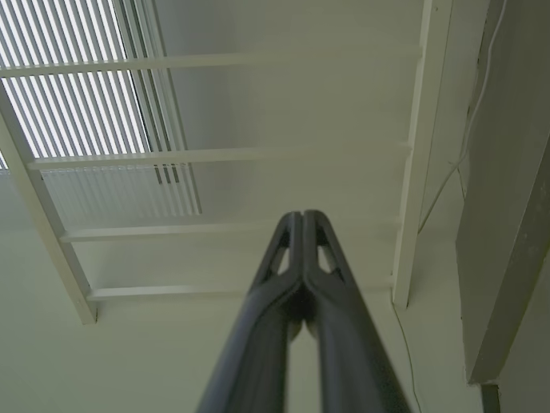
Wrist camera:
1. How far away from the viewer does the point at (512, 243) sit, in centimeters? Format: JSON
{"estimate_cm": 74.1}
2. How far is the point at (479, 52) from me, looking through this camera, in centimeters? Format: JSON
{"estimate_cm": 83.3}
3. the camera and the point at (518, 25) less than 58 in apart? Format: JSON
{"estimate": true}
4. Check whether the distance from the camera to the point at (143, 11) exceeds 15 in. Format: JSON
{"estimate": true}
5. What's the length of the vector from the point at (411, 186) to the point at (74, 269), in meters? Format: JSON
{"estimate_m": 0.868}
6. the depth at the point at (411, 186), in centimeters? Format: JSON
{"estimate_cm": 82.0}
